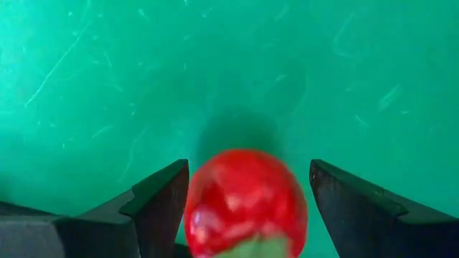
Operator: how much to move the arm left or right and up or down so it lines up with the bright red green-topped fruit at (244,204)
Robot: Left: 0.4 centimeters and down: 1.7 centimeters
